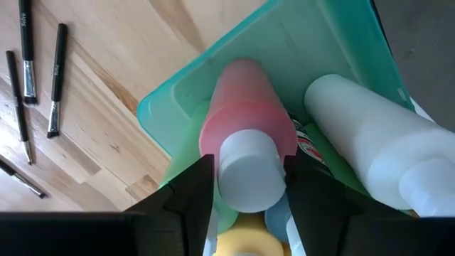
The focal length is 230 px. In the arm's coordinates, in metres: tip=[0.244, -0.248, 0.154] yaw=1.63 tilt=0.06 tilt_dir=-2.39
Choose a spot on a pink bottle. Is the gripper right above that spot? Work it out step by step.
Pink bottle: pixel (245, 121)
Spot straight below the gripper: (250, 170)
Gap right in the image ≈ -0.002 m
Gap up in the image ≈ 0.022 m
Image right, in the arm's axes = (cos(yaw), sin(yaw)) = (cos(1.63), sin(1.63)) = (-0.059, 0.998)
Image up, in the arm's axes = (-sin(yaw), cos(yaw)) = (-0.998, -0.059)
Move = gap right · image right + gap up · image up = -0.002 · (-0.059, 0.998) + 0.022 · (-0.998, -0.059) = (-0.022, -0.003) m
Target = tip + move = (0.244, -0.248) + (-0.022, -0.003) = (0.222, -0.251) m
Length of the move = √((-0.022)² + (-0.003)²) = 0.022 m
Lined up (within 0.02 m)? 0.022 ≥ 0.02, so no
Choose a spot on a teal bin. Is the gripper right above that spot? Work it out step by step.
Teal bin: pixel (313, 49)
Spot straight below the gripper: (250, 170)
Gap right in the image ≈ 0.067 m
Gap up in the image ≈ 0.059 m
Image right, in the arm's axes = (cos(yaw), sin(yaw)) = (cos(1.63), sin(1.63)) = (-0.059, 0.998)
Image up, in the arm's axes = (-sin(yaw), cos(yaw)) = (-0.998, -0.059)
Move = gap right · image right + gap up · image up = 0.067 · (-0.059, 0.998) + 0.059 · (-0.998, -0.059) = (-0.063, 0.063) m
Target = tip + move = (0.244, -0.248) + (-0.063, 0.063) = (0.181, -0.185) m
Length of the move = √((-0.063)² + 0.063²) = 0.089 m
Lined up (within 0.02 m)? 0.089 ≥ 0.02, so no
